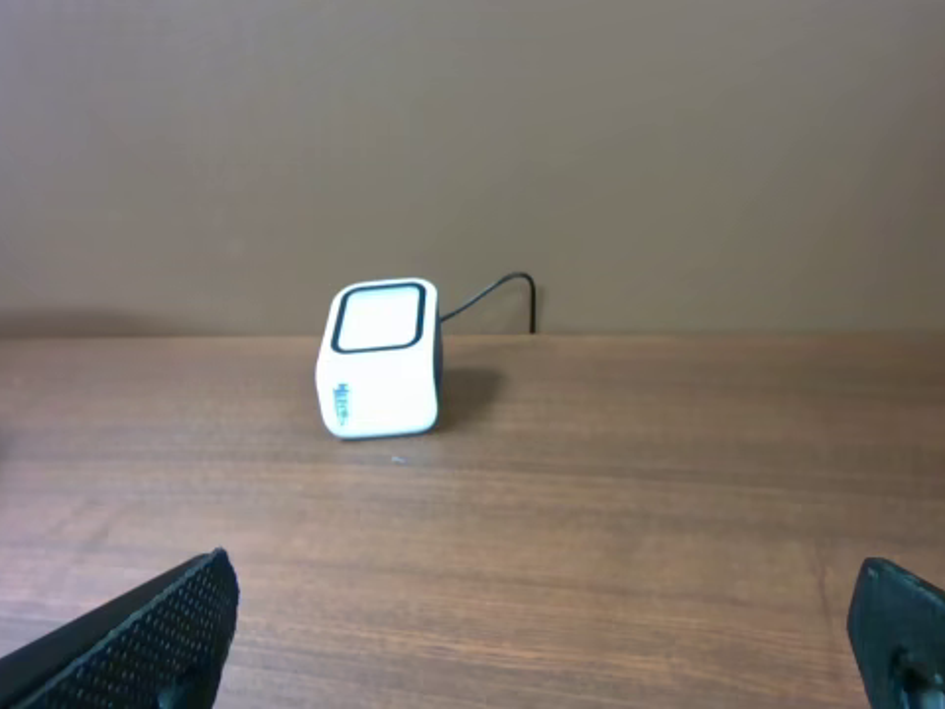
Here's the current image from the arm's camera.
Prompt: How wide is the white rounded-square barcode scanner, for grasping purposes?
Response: 93 millimetres

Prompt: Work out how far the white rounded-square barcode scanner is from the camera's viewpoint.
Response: 483 millimetres

